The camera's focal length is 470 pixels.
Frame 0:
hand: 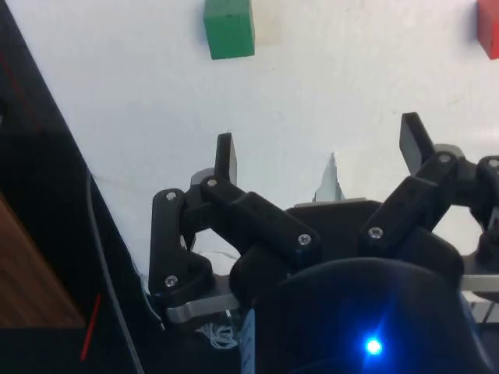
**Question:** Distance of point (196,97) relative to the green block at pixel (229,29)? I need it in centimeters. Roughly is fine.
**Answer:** Around 14 centimetres.

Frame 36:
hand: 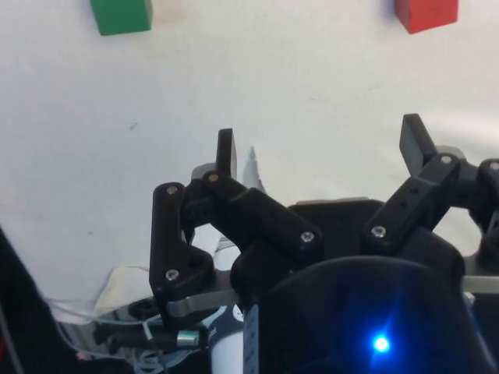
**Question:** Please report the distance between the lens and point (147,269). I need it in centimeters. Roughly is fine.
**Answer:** Around 79 centimetres.

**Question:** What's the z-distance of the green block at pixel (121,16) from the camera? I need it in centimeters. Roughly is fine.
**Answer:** Around 44 centimetres.

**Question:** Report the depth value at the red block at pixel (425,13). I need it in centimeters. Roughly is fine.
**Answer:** Around 47 centimetres.

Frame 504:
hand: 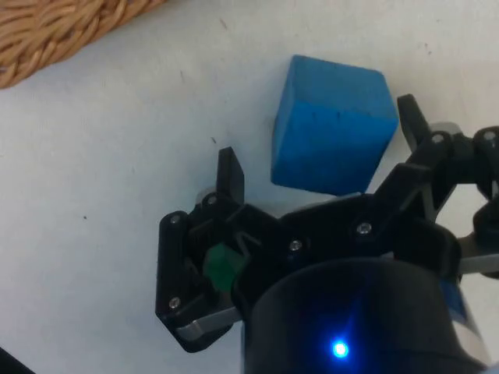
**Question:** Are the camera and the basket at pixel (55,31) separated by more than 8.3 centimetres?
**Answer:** Yes.

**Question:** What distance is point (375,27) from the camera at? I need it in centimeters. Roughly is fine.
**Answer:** Around 24 centimetres.

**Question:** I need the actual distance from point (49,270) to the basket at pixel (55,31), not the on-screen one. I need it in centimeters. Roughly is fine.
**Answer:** Around 23 centimetres.

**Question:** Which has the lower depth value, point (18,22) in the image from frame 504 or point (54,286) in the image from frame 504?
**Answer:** Point (18,22) in the image from frame 504.

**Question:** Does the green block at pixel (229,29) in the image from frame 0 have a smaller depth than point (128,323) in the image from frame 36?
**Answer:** Yes.

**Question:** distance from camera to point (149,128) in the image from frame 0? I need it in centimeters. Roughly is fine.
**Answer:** Around 67 centimetres.

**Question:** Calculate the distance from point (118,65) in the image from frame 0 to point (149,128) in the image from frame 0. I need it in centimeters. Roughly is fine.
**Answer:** Around 10 centimetres.

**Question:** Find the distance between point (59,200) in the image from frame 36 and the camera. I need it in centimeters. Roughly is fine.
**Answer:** Around 67 centimetres.

